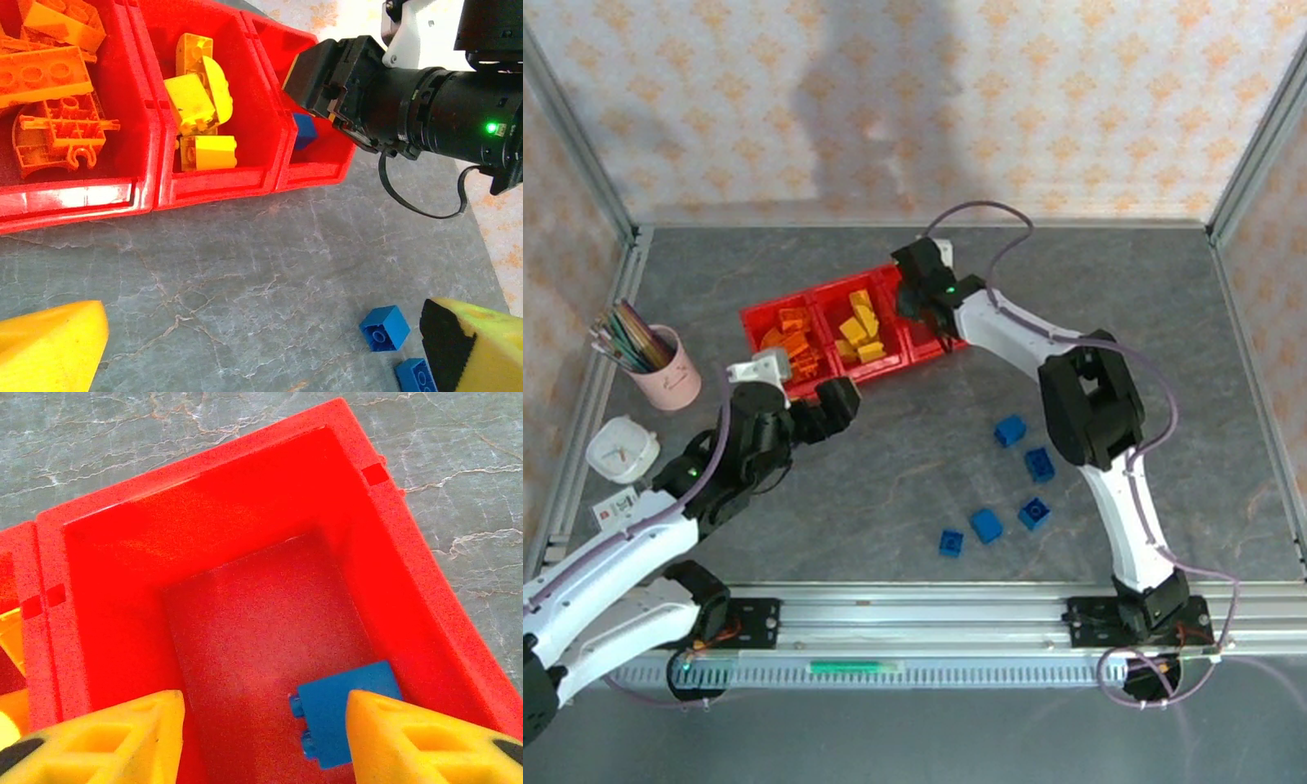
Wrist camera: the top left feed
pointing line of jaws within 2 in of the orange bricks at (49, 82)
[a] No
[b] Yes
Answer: a
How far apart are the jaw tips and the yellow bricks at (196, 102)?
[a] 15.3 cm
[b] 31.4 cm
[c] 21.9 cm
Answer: c
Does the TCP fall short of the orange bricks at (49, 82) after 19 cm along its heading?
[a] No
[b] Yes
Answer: a
